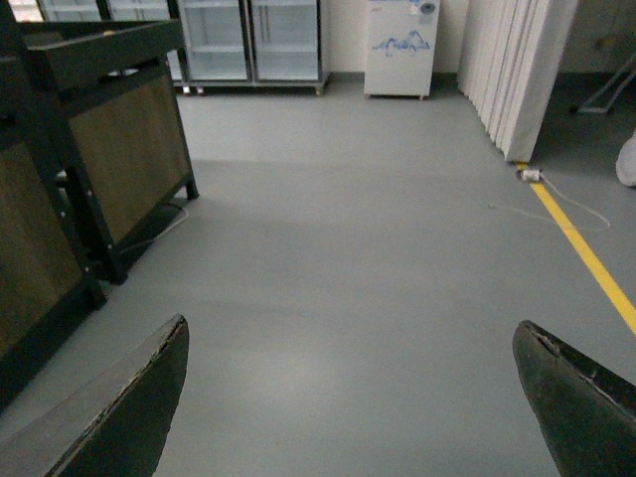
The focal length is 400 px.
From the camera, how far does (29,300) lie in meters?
0.949

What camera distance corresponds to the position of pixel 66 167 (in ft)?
3.412

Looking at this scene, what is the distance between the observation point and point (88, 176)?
112.2 centimetres

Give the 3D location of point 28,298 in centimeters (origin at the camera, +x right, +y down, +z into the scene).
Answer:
(-70.1, 13.4, 94.6)

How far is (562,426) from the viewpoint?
0.082m

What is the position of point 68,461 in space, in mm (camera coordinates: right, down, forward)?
(-37, 33, 59)

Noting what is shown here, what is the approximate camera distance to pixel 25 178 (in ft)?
3.041

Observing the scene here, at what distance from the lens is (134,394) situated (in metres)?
0.074

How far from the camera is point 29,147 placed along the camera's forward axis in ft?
3.068

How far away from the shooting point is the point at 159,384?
82 millimetres

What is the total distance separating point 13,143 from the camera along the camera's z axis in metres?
0.896
